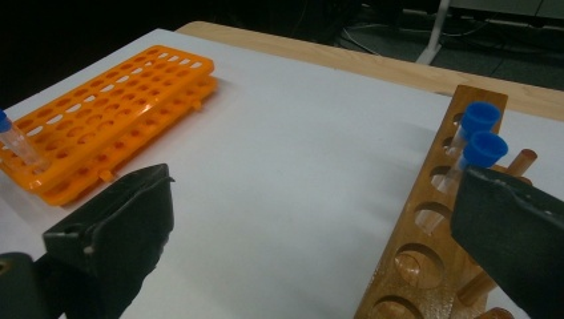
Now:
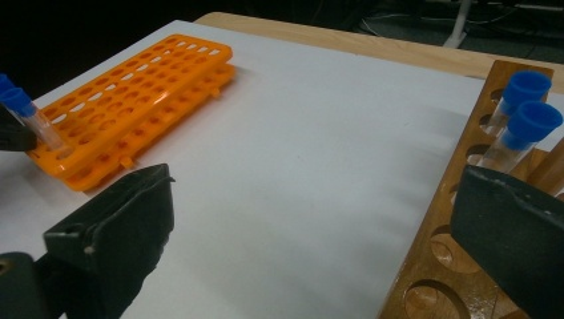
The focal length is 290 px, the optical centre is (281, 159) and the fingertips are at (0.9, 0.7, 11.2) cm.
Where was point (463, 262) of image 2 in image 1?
[430, 274]
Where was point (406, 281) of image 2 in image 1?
[372, 297]
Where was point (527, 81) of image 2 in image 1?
[480, 112]
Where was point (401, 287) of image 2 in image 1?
[367, 303]
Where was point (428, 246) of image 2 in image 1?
[393, 263]
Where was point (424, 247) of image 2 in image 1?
[390, 264]
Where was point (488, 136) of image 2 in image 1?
[449, 158]
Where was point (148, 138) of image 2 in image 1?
[128, 151]
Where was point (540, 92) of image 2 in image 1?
[491, 122]
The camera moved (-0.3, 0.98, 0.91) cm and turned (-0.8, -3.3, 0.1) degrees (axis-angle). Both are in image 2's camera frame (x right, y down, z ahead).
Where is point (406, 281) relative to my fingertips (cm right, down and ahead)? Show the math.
Same point in image 1: (372, 297)
Lens distortion: small
Without the rotation = (372, 297) rotated by (0.8, 3.3, -0.1) degrees = (390, 295)
Parallax in x = 390 - 406 = -16 px
Pixels from centre = 390 - 281 = 109 px
Depth = (focal length * move right - pixels from centre * move ahead) / parallax = (290 * (-0.3) - 109 * 0.91) / (-16) = (-87 - 99.19) / (-16) = -186.19 / (-16) = 11.6 cm
Right of the camera = (x - centre x) * depth / focal length = (406 - 281) * 11.6 / 290 = 5.0 cm
Down from the camera = (y - centre y) * depth / focal length = (281 - 159) * 11.6 / 290 = 4.9 cm
Offset = (right, down, depth) - fingertips = (5.0, 4.9, 11.6) - (0.9, 0.7, 11.2) = (4.1, 4.2, 0.4) cm
Between the fingers? no
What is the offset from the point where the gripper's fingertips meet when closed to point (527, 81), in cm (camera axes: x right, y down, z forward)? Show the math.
Same point in image 1: (480, 112)
Lens distortion: small
Without the rotation = (480, 112) rotated by (0.8, 3.3, -0.1) degrees = (506, 105)
Parallax in y = 105 - 81 = 24 px
Pixels from centre = 105 - 159 = -54 px
Depth = (focal length * move down - pixels from centre * move ahead) / parallax = (290 * 0.98 - (-54) * 0.91) / 24 = (284.2 - (-49.14)) / 24 = 333.34 / 24 = 13.9 cm
Right of the camera = (x - centre x) * depth / focal length = (527 - 281) * 13.9 / 290 = 11.8 cm
Down from the camera = (y - centre y) * depth / focal length = (81 - 159) * 13.9 / 290 = -3.7 cm
Offset = (right, down, depth) - fingertips = (11.8, -3.7, 13.9) - (0.9, 0.7, 11.2) = (10.9, -4.4, 2.7) cm
Between the fingers? no
